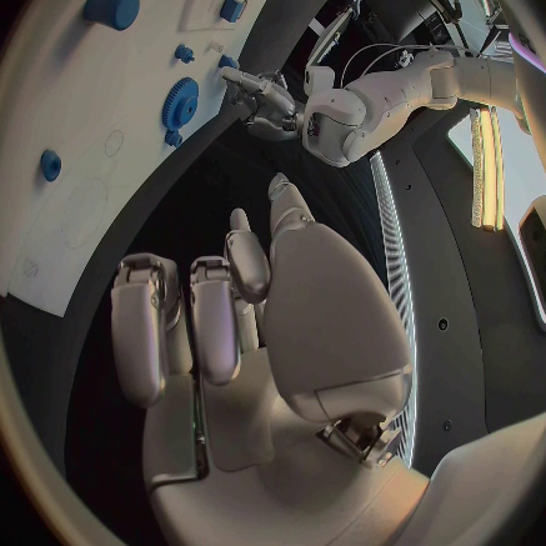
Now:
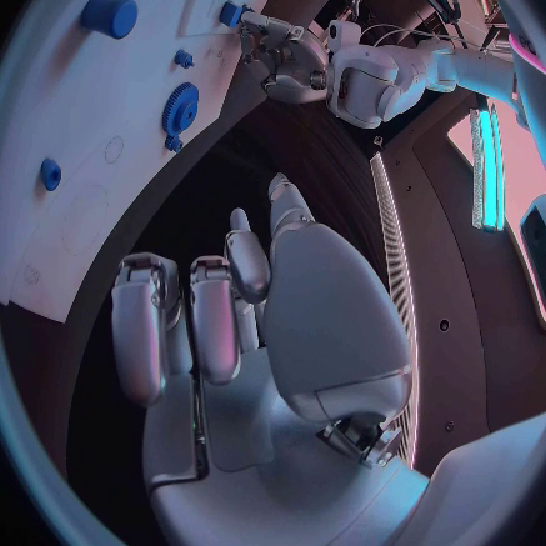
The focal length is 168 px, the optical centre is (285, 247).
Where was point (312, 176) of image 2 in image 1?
[312, 174]
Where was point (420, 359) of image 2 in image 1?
[419, 358]
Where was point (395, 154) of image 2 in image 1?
[395, 153]
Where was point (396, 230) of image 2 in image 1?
[396, 231]
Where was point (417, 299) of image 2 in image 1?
[416, 297]
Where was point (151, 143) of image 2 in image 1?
[151, 137]
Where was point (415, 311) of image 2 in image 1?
[414, 309]
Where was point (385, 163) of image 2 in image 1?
[385, 162]
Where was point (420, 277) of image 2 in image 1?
[419, 277]
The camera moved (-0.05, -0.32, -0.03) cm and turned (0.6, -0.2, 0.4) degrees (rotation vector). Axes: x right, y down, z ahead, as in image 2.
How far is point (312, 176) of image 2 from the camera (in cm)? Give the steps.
In image 1: (312, 174)
Lens distortion: too large to triangulate
Estimated depth ≈ 121.1 cm
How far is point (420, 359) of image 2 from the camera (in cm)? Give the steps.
In image 1: (419, 358)
Lens distortion: too large to triangulate
Estimated depth ≈ 92.8 cm
